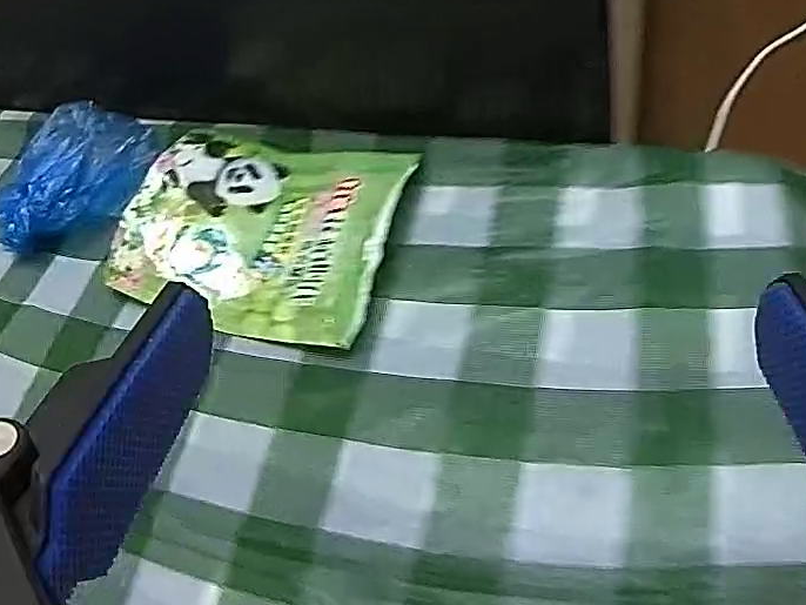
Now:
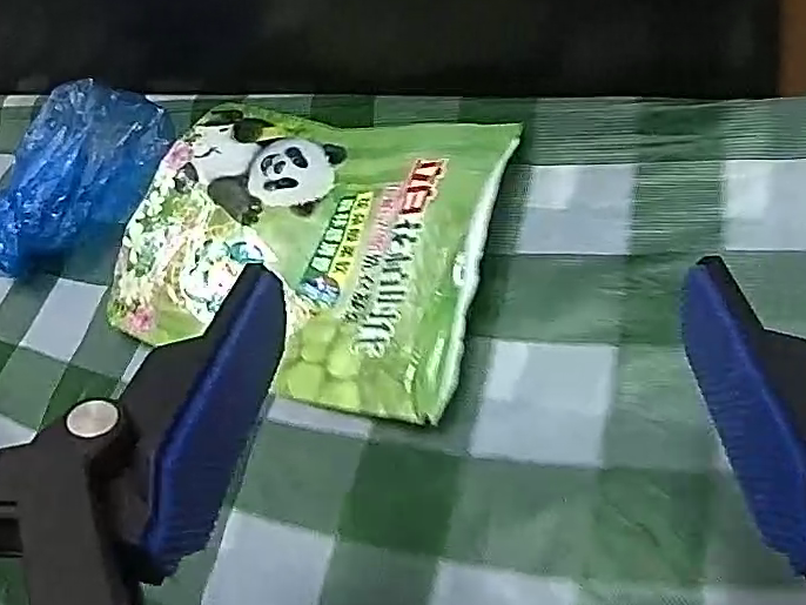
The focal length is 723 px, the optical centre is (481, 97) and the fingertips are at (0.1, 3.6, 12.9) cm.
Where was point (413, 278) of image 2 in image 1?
[335, 256]
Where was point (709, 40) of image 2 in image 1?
[564, 103]
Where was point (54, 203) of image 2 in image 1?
[61, 195]
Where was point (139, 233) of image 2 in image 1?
[133, 218]
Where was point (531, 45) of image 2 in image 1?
[432, 100]
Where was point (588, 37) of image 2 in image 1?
[473, 96]
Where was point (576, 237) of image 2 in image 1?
[452, 234]
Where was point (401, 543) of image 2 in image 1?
[318, 430]
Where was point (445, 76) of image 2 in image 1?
[369, 116]
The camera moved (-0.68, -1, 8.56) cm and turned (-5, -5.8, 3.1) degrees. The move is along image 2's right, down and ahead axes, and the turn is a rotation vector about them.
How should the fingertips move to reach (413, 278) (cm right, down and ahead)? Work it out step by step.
In image 1: (335, 256)
Lens distortion: small
Without the rotation = (335, 256) rotated by (5, 5.8, -3.1) degrees = (418, 195)
Shift in y = 195 − 278 = -83 px
Pixels from centre = 195 − 97 = 98 px
Depth = (focal length × move down − pixels from centre × move ahead) / shift = (723 × (-1) − 98 × 8.56) / (-83) = (-723 − 838.88) / (-83) = -1561.88 / (-83) = 18.8 cm
Right of the camera = (x − centre x) × depth / focal length = (413 − 481) × 18.8 / 723 = -1.8 cm
Down from the camera = (y − centre y) × depth / focal length = (278 − 97) × 18.8 / 723 = 4.7 cm
From the fingertips = (right, down, depth) − fingertips = (-1.8, 4.7, 18.8) − (0.1, 3.6, 12.9) = (-1.9, 1.1, 5.9) cm
Would closing now pinch that exact spot? no
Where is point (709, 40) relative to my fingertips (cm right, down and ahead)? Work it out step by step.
In image 1: (564, 103)
Lens distortion: too large to triangulate
Depth ≈ 20.4 cm
Right of the camera ≈ 6.7 cm
Down from the camera ≈ -1.7 cm
From the fingertips = (right, down, depth) − fingertips = (6.7, -1.7, 20.4) − (0.1, 3.6, 12.9) = (6.6, -5.3, 7.5) cm
Would closing now pinch that exact spot? no
